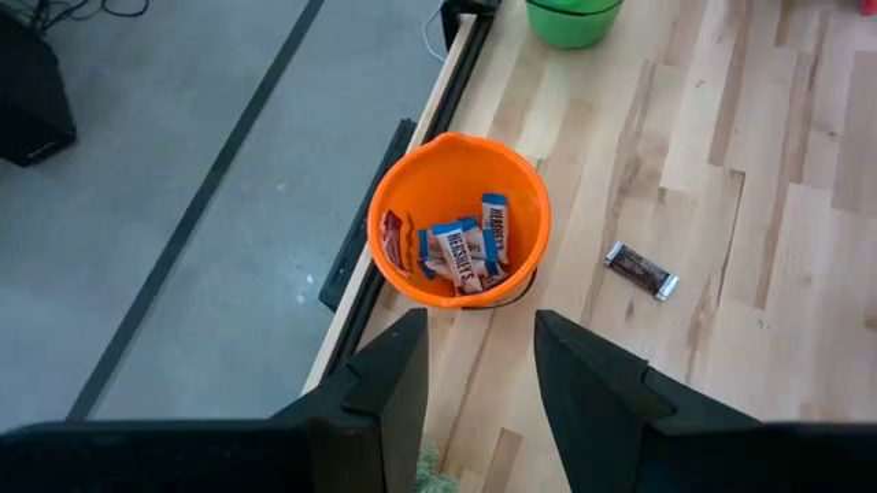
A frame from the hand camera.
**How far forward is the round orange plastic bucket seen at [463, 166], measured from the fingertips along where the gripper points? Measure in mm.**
369

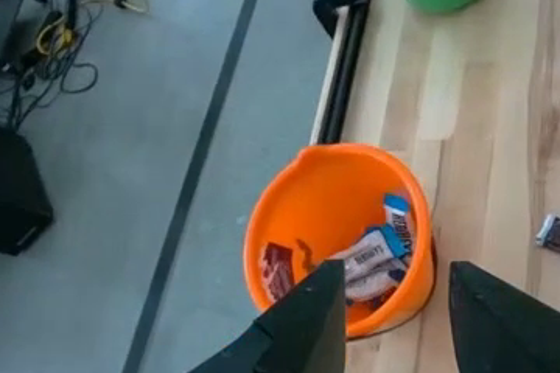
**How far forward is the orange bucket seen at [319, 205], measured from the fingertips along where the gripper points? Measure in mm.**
368

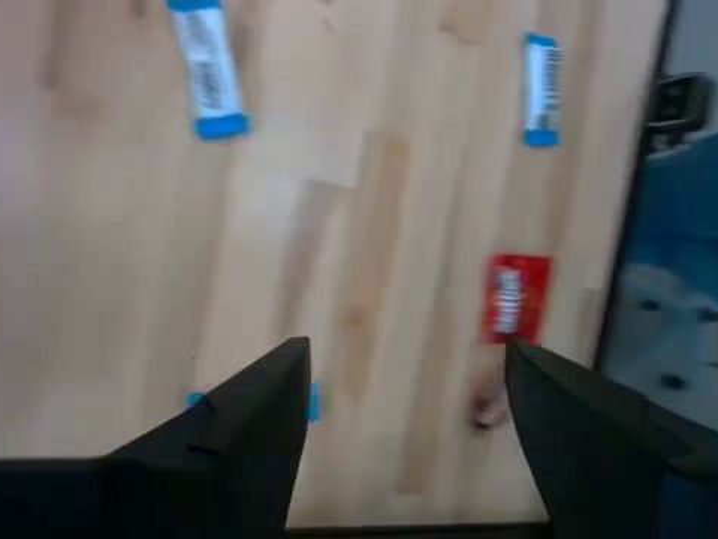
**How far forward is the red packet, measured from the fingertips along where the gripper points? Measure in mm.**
313

